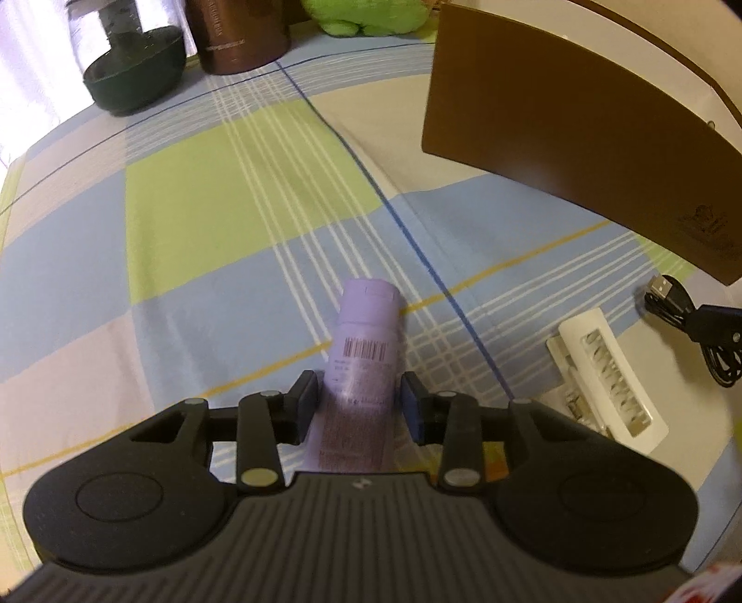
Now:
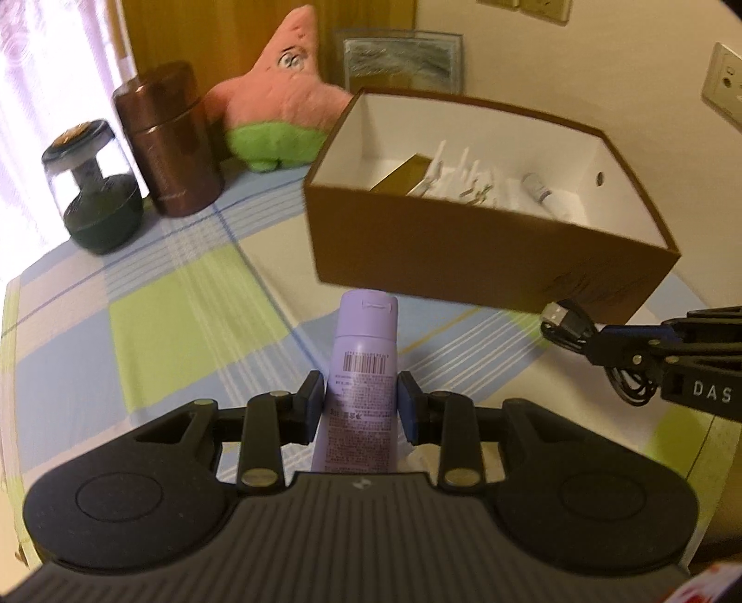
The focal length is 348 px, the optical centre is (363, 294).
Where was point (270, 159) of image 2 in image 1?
[351, 23]
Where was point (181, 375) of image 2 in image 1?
[215, 253]
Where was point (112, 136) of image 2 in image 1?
out of view
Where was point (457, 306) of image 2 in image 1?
[588, 213]
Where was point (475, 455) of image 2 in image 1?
on the gripper
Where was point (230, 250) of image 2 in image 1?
[298, 105]
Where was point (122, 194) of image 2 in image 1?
[162, 42]
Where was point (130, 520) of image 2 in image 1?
on the gripper
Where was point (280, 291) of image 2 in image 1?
[368, 154]
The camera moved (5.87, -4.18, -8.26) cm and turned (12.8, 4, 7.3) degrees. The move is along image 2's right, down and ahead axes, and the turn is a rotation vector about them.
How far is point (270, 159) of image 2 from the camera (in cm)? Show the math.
Match in image 1: (351, 23)
Lens distortion: too large to triangulate
Estimated depth ~ 44.8 cm
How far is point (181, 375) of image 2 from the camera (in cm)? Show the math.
Match in image 1: (215, 253)
Lens distortion: too large to triangulate
Estimated depth ~ 27.4 cm
